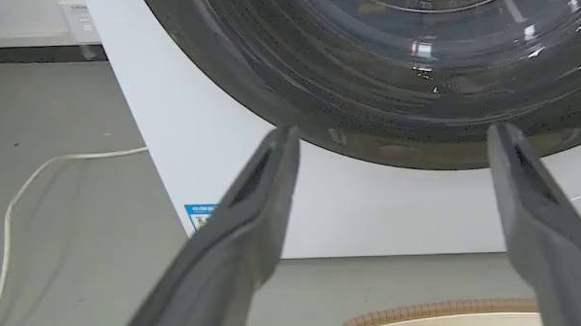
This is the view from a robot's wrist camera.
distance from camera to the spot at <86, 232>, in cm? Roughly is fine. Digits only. 80
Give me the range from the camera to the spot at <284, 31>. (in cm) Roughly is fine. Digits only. 39
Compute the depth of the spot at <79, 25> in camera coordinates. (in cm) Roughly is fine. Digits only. 109
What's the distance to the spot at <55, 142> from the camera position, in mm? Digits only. 979
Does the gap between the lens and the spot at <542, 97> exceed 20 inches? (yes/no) no
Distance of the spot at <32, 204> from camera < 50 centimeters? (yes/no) no
